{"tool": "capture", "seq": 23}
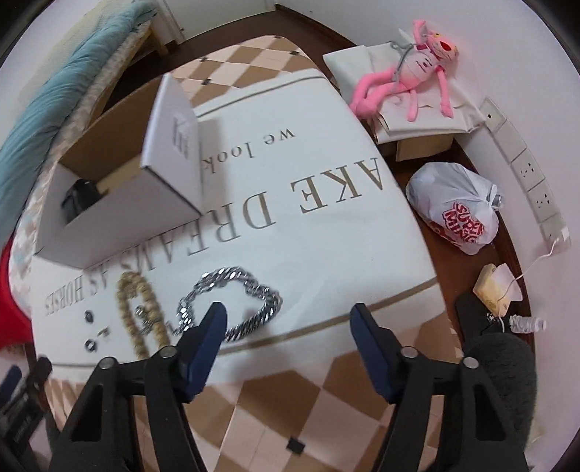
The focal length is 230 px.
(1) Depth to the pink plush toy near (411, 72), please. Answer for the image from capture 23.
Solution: About 45.2cm
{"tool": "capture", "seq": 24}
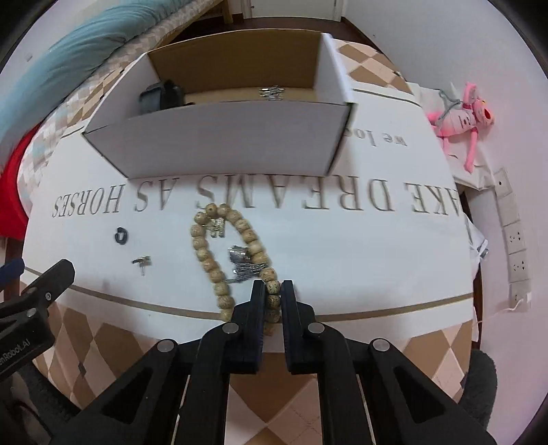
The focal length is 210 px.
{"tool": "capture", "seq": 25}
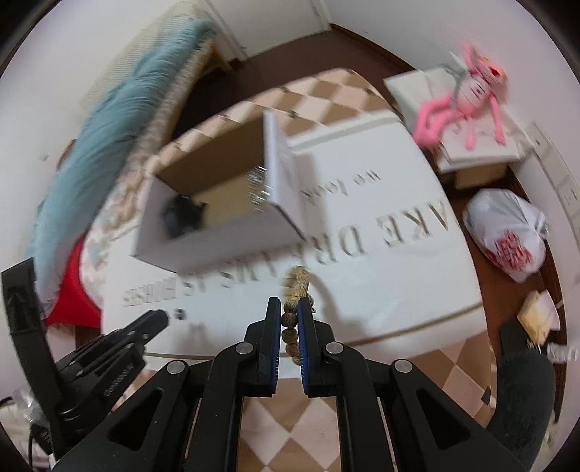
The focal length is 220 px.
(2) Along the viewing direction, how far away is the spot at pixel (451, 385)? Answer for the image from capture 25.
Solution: About 12.0cm
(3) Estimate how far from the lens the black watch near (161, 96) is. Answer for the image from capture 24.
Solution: About 12.7cm
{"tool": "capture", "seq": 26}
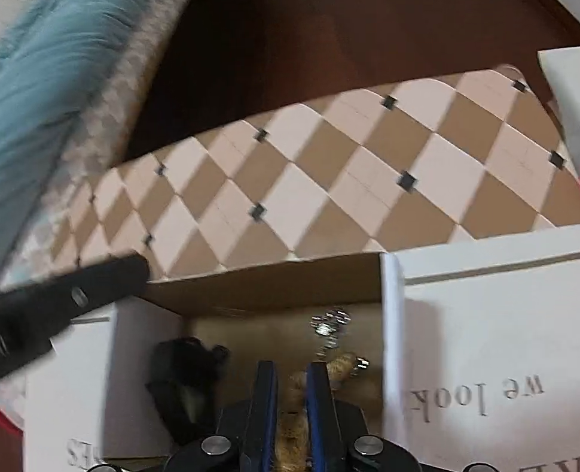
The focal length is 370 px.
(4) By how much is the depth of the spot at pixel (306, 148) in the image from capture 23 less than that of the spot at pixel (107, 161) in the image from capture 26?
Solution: 36.9cm
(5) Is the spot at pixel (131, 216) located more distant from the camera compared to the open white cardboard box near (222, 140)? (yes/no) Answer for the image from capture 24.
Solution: Yes
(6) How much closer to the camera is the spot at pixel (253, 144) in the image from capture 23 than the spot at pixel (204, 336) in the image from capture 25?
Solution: 3.6cm
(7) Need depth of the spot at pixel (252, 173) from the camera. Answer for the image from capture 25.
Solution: About 26.8cm
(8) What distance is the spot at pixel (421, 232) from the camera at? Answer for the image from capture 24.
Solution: About 13.8cm
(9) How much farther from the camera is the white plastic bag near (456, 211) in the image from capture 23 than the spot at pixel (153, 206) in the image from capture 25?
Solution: 18.2cm
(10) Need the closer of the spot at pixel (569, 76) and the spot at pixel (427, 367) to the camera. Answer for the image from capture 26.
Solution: The spot at pixel (427, 367)
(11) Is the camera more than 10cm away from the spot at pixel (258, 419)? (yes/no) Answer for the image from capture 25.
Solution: Yes
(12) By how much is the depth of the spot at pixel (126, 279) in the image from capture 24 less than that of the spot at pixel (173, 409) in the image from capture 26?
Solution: 7.2cm
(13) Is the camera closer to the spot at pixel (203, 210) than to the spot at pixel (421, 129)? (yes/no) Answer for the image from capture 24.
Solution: Yes
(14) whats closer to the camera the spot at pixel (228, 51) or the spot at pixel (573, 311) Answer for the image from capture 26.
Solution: The spot at pixel (573, 311)
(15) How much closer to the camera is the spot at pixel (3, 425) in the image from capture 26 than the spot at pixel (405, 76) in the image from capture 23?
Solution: 11.6cm
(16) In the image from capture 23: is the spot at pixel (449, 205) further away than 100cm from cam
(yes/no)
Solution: No
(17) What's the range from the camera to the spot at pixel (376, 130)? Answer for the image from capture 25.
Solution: About 22.6cm
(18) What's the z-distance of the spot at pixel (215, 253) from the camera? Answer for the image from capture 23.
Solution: About 15.7cm
